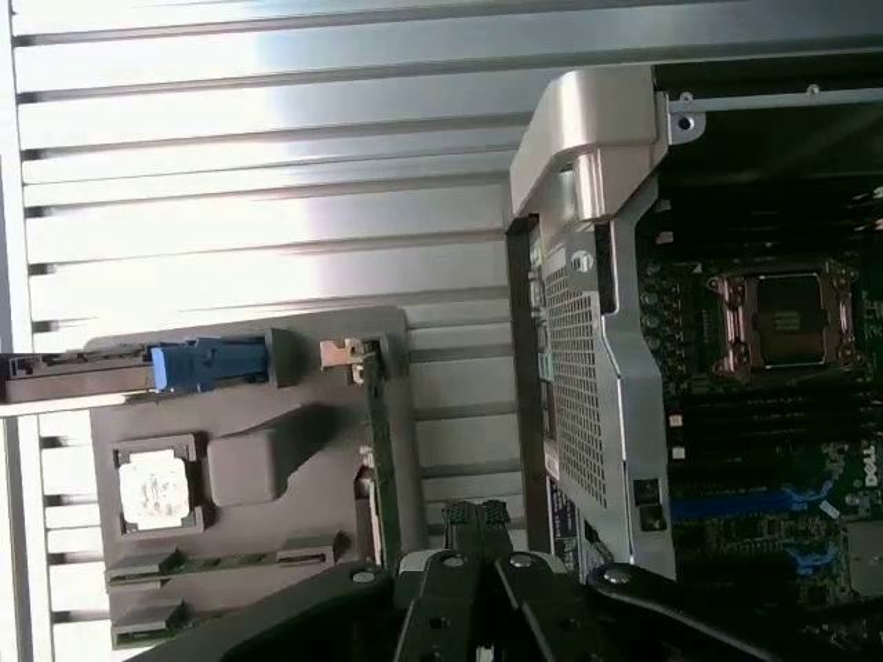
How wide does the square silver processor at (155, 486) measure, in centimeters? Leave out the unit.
4.5
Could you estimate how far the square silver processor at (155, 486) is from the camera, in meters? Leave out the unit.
0.346
